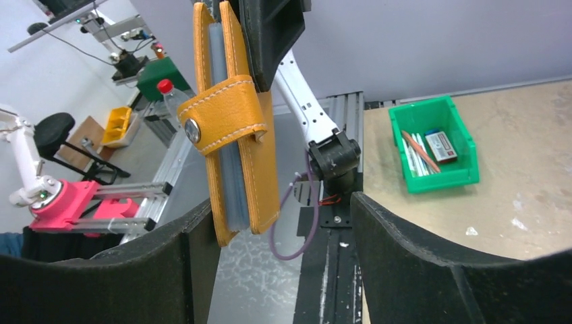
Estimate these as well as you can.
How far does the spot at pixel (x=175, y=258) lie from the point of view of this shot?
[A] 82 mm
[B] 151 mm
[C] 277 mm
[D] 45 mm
A
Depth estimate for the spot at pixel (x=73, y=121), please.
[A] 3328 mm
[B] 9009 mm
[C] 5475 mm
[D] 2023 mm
D
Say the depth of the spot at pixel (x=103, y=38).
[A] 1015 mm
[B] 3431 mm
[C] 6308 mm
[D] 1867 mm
A
